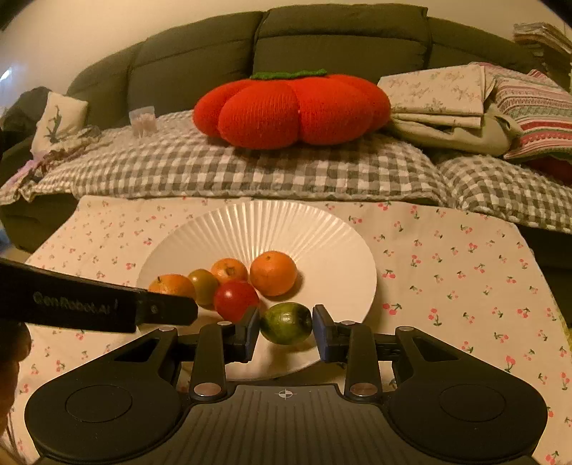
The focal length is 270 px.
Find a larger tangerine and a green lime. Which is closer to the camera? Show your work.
Larger tangerine: at (274, 273), depth ~ 22.5 cm
Green lime: at (286, 323), depth ~ 13.3 cm
Comparison: 13.3 < 22.5
Closer to the camera: green lime
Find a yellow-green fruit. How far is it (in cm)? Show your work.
Pixel: (204, 286)
Opposite edges: (199, 269), (212, 305)
Size in the image = sqrt((212 - 199)**2 + (305 - 269)**2) = 38 px
Actual size ~ 3.3 cm
Distance from the camera = focal length * actual size / size in the image = 270 * 3.3 / 38 = 23.4 cm
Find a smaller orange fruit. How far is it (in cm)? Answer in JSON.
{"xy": [229, 271], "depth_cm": 23.5}
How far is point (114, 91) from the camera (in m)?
0.86
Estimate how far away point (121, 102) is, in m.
0.88
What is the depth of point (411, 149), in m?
0.43
